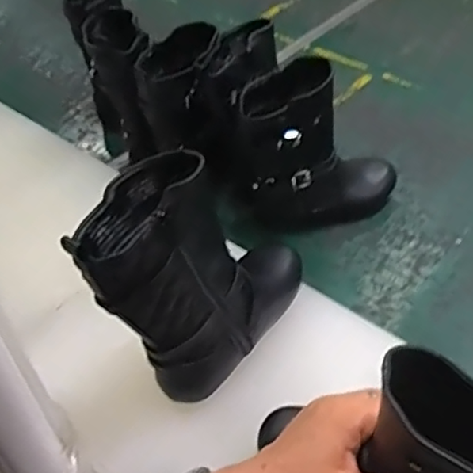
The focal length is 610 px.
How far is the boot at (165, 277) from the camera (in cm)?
46.1
